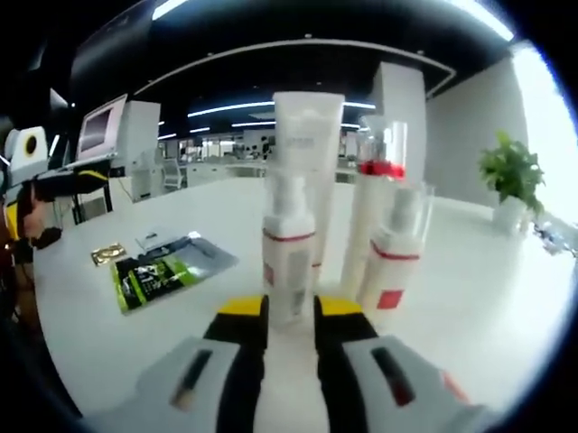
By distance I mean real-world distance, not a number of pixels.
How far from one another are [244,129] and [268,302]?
5171mm

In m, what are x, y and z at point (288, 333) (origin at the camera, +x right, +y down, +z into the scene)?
(0.000, 0.094, 0.127)

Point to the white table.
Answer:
[505,298]

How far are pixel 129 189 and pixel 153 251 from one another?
200.5cm

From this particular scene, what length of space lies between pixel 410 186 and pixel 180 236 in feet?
1.06

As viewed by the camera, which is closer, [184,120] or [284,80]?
[284,80]

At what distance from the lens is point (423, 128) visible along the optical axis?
6.565ft

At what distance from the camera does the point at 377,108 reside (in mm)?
2434

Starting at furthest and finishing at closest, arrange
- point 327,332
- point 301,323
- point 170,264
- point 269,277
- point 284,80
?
1. point 284,80
2. point 170,264
3. point 301,323
4. point 269,277
5. point 327,332

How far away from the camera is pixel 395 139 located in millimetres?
121

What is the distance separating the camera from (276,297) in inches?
4.57

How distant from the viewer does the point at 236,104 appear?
12.979 ft

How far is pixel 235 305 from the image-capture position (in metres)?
0.09

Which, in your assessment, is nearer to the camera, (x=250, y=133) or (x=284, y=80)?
(x=284, y=80)

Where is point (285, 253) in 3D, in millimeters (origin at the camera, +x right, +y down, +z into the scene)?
(-1, 22, 105)

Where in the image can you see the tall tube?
[309, 169]

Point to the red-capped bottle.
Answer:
[377,216]

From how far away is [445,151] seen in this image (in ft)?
6.76

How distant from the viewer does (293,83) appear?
3233 mm

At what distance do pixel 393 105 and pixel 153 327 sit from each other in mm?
2973
